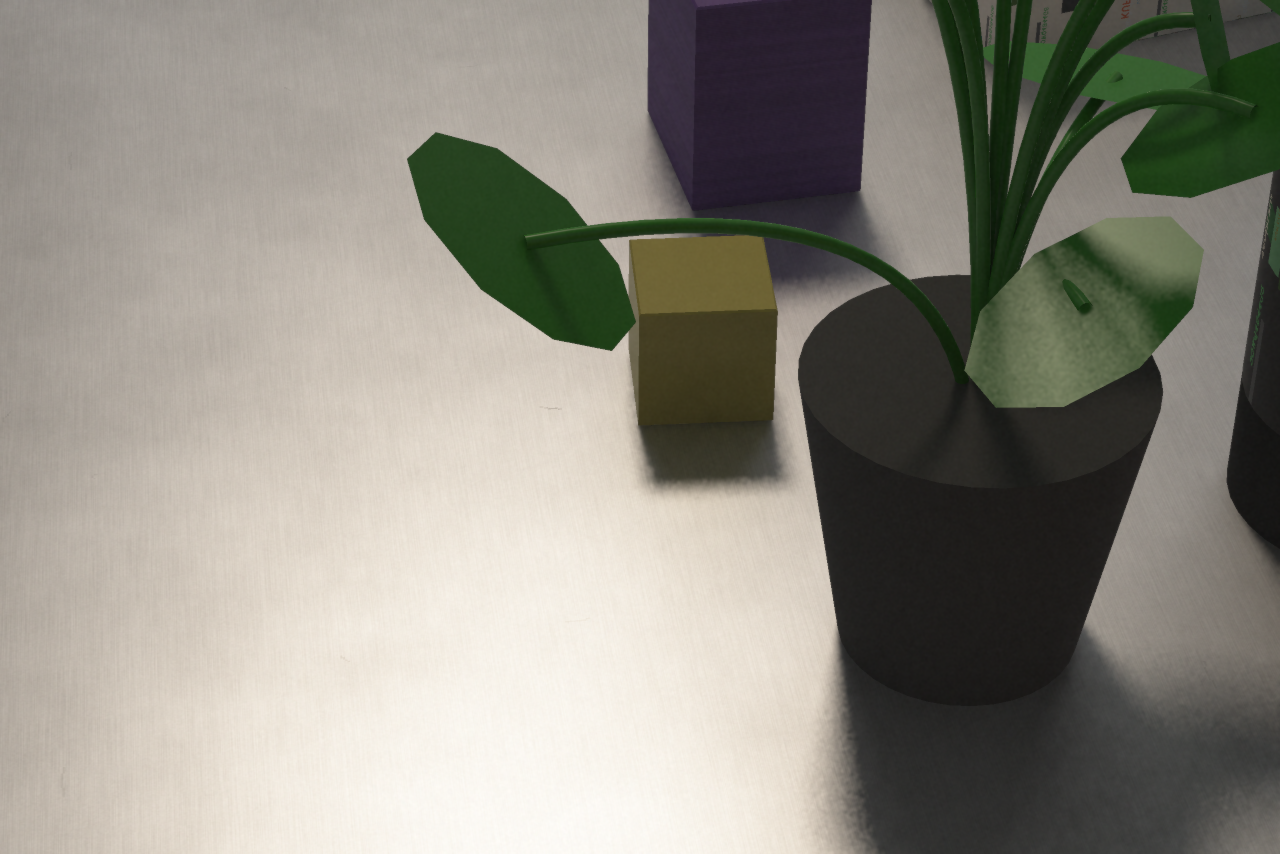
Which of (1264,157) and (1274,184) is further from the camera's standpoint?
(1274,184)

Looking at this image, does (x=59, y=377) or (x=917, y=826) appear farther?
(x=59, y=377)

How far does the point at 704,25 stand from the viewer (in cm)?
104.2

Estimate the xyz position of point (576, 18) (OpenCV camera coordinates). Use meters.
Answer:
(-0.025, -0.163, 1.201)

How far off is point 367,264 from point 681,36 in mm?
138

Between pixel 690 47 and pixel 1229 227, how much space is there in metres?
0.206

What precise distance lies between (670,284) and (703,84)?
11.4cm

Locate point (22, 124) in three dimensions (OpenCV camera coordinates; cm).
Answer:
(-23.3, -11.4, 113.3)

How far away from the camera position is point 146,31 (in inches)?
46.87

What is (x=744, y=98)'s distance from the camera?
1.064 meters

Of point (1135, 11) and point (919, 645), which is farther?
point (1135, 11)

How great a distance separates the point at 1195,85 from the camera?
2.512ft

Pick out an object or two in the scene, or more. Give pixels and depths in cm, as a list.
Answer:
- cube [702, 330]: 96.2 cm

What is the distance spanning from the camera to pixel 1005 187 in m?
0.813

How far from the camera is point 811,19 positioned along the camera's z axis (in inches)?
41.36

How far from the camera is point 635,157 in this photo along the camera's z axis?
3.665 feet

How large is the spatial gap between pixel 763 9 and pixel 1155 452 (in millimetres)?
209

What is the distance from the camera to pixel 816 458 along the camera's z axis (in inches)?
33.42
